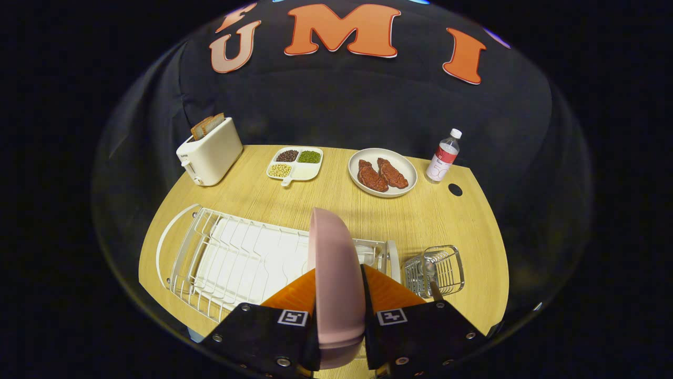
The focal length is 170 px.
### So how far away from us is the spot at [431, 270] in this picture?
0.258 m

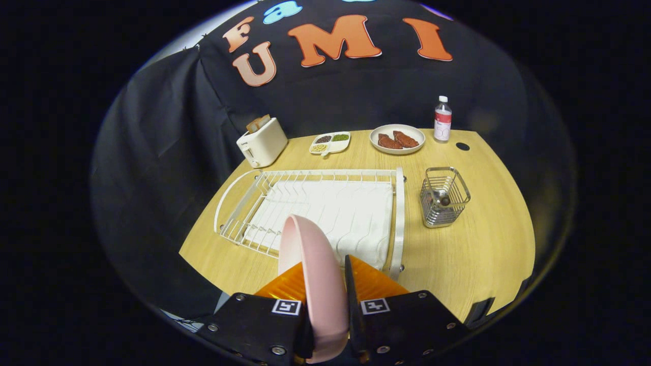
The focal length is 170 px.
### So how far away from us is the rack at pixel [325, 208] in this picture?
0.391 m

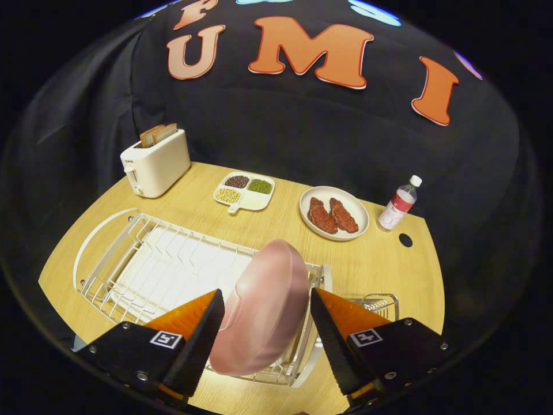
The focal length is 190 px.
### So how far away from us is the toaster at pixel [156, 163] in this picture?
0.385 m

